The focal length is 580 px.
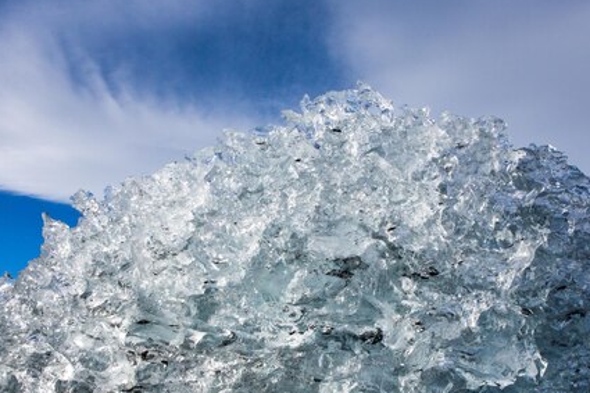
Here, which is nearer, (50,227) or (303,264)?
(303,264)

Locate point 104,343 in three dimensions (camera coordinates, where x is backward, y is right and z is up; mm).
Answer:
(-3803, -1242, -963)

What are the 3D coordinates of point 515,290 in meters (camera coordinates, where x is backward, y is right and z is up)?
(-3.79, 1.47, -0.63)

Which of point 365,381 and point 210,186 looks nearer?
point 365,381

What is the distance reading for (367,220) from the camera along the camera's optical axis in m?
3.99

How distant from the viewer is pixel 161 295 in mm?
3919

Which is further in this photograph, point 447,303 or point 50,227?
point 50,227

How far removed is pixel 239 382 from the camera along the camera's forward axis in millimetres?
3572

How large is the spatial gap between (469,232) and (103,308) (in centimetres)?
262

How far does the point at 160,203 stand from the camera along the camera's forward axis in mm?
4402

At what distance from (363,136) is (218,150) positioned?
1.11m

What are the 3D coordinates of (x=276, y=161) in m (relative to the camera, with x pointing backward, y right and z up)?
(-4.35, -0.13, 0.26)

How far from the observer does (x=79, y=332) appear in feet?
12.7

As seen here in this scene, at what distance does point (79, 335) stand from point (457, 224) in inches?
105

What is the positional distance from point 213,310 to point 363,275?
103 cm

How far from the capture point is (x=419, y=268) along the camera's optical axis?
389 centimetres

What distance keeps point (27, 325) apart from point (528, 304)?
12.1ft

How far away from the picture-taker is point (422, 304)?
11.9 ft

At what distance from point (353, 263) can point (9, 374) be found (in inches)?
105

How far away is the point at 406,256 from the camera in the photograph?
3.90m

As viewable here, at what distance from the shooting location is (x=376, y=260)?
12.7 feet
